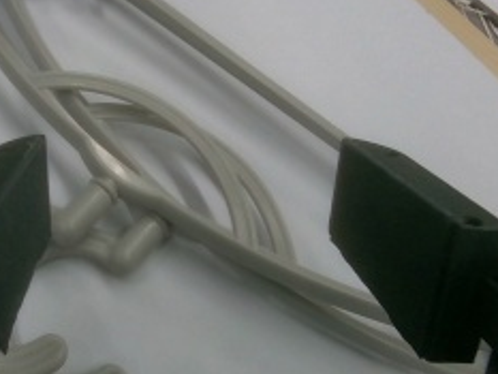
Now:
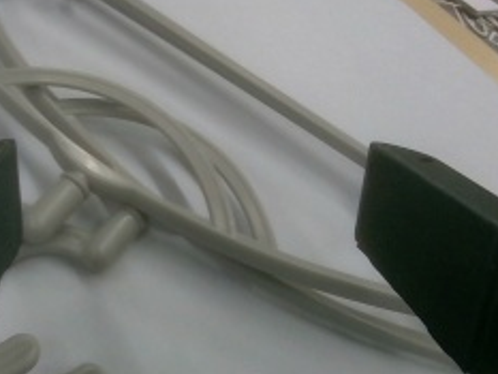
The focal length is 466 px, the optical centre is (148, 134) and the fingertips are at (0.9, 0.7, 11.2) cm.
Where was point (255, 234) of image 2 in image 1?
[275, 248]
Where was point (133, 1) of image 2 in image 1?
[163, 5]
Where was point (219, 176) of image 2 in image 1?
[243, 189]
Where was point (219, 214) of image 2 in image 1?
[242, 227]
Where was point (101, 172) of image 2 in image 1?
[129, 178]
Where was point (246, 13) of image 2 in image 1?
[271, 20]
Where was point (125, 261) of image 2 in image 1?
[148, 267]
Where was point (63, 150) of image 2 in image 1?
[93, 156]
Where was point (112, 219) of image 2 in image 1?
[137, 225]
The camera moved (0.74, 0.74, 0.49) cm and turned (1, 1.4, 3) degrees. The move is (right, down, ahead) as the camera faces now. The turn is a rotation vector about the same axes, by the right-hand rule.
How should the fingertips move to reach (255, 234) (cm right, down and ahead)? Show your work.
In image 1: (275, 248)
Lens distortion: small
With the camera's turn undone = (275, 248) rotated by (-1, -1.4, -3) degrees = (269, 249)
Parallax in y = 249 - 234 = 15 px
Pixels from centre = 249 - 134 = 115 px
Depth = (focal length * move down - pixels from centre * move ahead) / parallax = (466 * 0.74 - 115 * 0.49) / 15 = (344.84 - 56.35) / 15 = 288.49 / 15 = 19.2 cm
Right of the camera = (x - centre x) * depth / focal length = (255 - 148) * 19.2 / 466 = 4.4 cm
Down from the camera = (y - centre y) * depth / focal length = (234 - 134) * 19.2 / 466 = 4.1 cm
Offset = (right, down, depth) - fingertips = (4.4, 4.1, 19.2) - (0.9, 0.7, 11.2) = (3.5, 3.4, 8.0) cm
Would closing now pinch that exact spot? no
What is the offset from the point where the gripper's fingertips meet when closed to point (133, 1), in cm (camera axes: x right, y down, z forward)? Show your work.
In image 1: (163, 5)
Lens distortion: small
With the camera's turn undone = (163, 5) rotated by (-1, -1.4, -3) degrees = (145, 13)
Parallax in x = 145 - 133 = 12 px
Pixels from centre = 145 - 148 = -3 px
Depth = (focal length * move right - pixels from centre * move ahead) / parallax = (466 * 0.74 - (-3) * 0.49) / 12 = (344.84 - (-1.47)) / 12 = 346.31 / 12 = 28.9 cm
Right of the camera = (x - centre x) * depth / focal length = (133 - 148) * 28.9 / 466 = -0.9 cm
Down from the camera = (y - centre y) * depth / focal length = (1 - 134) * 28.9 / 466 = -8.2 cm
Offset = (right, down, depth) - fingertips = (-0.9, -8.2, 28.9) - (0.9, 0.7, 11.2) = (-1.8, -8.9, 17.7) cm
Would closing now pinch that exact spot? no
